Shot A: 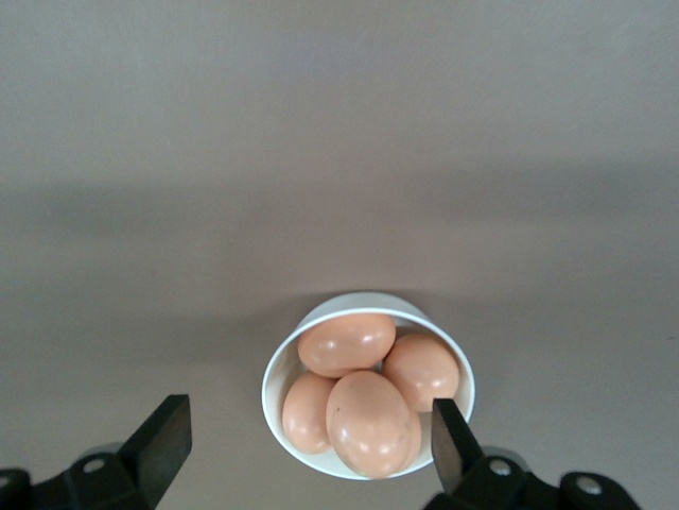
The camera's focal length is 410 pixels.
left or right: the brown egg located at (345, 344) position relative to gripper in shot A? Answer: right
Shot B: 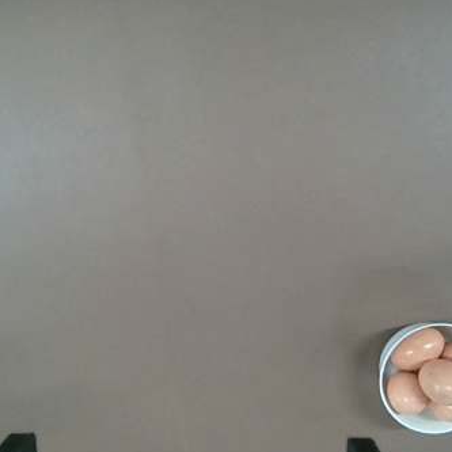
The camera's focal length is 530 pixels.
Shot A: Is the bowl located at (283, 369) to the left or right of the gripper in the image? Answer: left
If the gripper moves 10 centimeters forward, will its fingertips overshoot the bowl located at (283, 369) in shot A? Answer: yes
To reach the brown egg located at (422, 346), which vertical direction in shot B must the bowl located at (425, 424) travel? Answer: up
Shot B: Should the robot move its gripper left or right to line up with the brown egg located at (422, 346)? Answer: right
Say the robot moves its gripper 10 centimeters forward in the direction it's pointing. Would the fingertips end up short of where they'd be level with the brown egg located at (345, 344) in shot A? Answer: no
